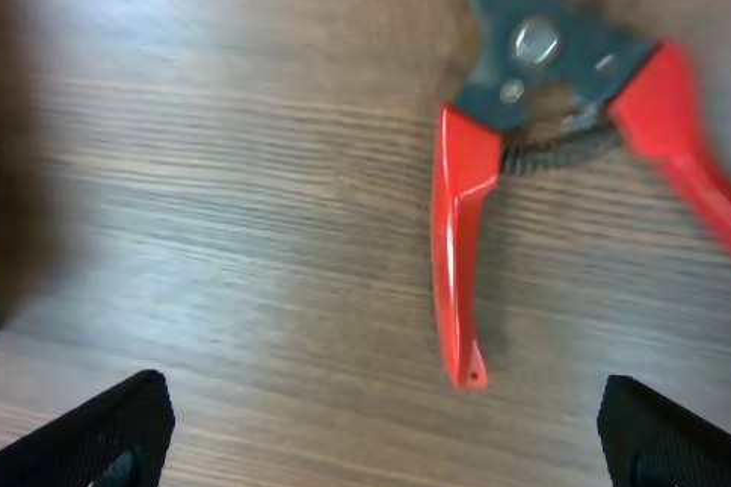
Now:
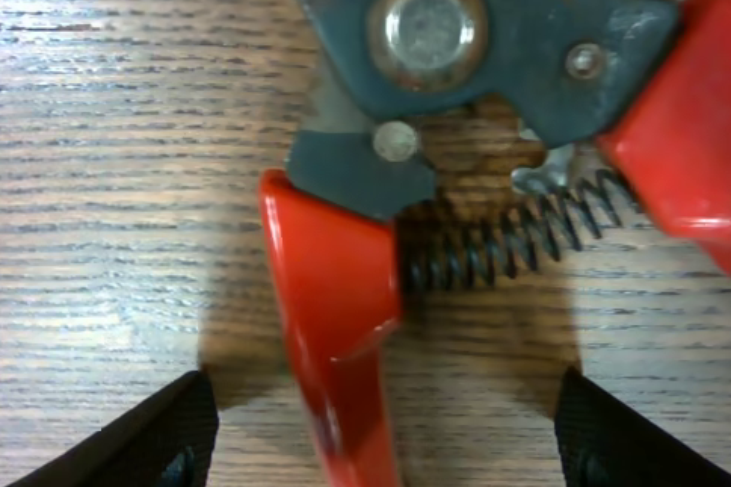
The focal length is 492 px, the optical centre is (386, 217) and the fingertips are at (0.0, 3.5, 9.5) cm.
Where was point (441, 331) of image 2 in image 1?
[511, 212]
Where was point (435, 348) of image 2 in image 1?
[506, 221]
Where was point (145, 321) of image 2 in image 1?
[347, 182]
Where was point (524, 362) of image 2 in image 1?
[555, 238]
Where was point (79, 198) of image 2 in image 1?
[332, 107]
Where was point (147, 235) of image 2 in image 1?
[362, 132]
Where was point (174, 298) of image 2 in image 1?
[367, 171]
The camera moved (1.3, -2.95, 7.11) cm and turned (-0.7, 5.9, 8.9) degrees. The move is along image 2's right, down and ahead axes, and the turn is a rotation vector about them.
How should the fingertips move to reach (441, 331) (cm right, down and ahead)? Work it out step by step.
Match in image 1: (511, 212)
Lens distortion: small
Corrected for the turn = (511, 212) rotated by (0.7, -5.9, -8.9) degrees = (456, 191)
Disparity in y = 191 - 331 = -140 px
Pixels from centre = 191 - 217 = -26 px
Depth = (focal length * move down - pixels from centre * move ahead) / disparity = (492 * (-2.95) - (-26) * 7.11) / (-140) = (-1451.4 - (-184.86)) / (-140) = -1266.54 / (-140) = 9.0 cm
Right of the camera = (x - centre x) * depth / focal length = (441 - 386) * 9.0 / 492 = 1.0 cm
Down from the camera = (y - centre y) * depth / focal length = (331 - 217) * 9.0 / 492 = 2.1 cm
Offset = (right, down, depth) - fingertips = (1.0, 2.1, 9.0) - (0.0, 3.5, 9.5) = (1.0, -1.4, -0.5) cm
Between the fingers? maybe
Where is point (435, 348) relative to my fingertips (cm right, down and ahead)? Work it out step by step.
Match in image 1: (506, 221)
Lens distortion: small
Corrected for the turn = (506, 221) rotated by (0.7, -5.9, -8.9) degrees = (452, 201)
Disparity in y = 201 - 348 = -147 px
Pixels from centre = 201 - 217 = -16 px
Depth = (focal length * move down - pixels from centre * move ahead) / disparity = (492 * (-2.95) - (-16) * 7.11) / (-147) = (-1451.4 - (-113.76)) / (-147) = -1337.64 / (-147) = 9.1 cm
Right of the camera = (x - centre x) * depth / focal length = (435 - 386) * 9.1 / 492 = 0.9 cm
Down from the camera = (y - centre y) * depth / focal length = (348 - 217) * 9.1 / 492 = 2.4 cm
Offset = (right, down, depth) - fingertips = (0.9, 2.4, 9.1) - (0.0, 3.5, 9.5) = (0.9, -1.1, -0.4) cm
Between the fingers? maybe
